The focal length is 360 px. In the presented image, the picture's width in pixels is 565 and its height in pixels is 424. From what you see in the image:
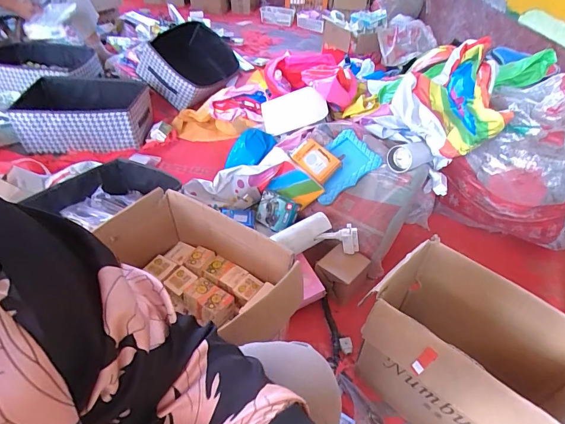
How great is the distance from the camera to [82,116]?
143.7cm

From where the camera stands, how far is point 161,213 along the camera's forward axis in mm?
808

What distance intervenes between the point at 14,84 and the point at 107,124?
0.721 m

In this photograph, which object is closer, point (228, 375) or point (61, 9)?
point (228, 375)

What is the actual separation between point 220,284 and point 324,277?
30.4 cm

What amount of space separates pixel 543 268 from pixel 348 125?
81.0cm

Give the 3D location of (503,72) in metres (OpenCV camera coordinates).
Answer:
(0.672, -0.425, 1.015)

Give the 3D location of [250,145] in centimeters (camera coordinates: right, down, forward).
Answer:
(-10.3, -21.9, 119.3)

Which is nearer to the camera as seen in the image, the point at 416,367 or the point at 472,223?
the point at 416,367

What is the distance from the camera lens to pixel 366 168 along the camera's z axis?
102.1 cm

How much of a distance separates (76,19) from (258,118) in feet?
5.333

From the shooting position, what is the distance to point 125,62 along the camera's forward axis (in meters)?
2.055

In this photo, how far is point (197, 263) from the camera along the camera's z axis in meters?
0.805

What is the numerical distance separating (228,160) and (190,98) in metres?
0.756

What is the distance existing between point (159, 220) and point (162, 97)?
4.044 feet

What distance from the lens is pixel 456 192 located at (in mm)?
1143

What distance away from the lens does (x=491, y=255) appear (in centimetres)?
121.9

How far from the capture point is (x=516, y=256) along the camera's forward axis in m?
1.162

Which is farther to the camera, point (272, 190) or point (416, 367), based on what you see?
point (272, 190)

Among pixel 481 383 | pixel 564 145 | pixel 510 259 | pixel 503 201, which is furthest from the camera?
pixel 510 259

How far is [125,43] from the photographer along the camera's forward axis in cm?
234.4

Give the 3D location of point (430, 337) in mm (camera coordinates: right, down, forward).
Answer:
(247, 208, 569)

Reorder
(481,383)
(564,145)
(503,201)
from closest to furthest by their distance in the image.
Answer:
1. (481,383)
2. (564,145)
3. (503,201)
